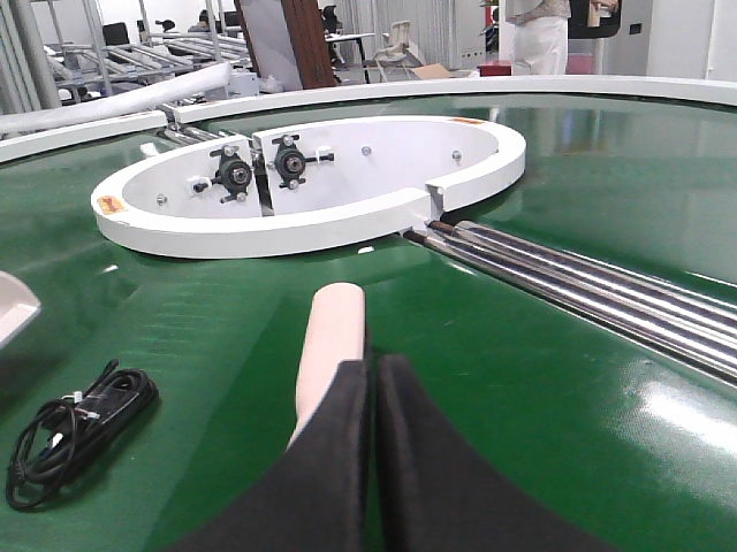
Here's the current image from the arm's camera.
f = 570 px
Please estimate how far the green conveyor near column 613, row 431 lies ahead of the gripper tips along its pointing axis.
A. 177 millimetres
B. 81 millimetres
A
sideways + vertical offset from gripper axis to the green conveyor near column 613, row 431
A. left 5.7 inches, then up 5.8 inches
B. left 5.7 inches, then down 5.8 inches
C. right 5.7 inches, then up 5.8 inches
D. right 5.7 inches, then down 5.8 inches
D
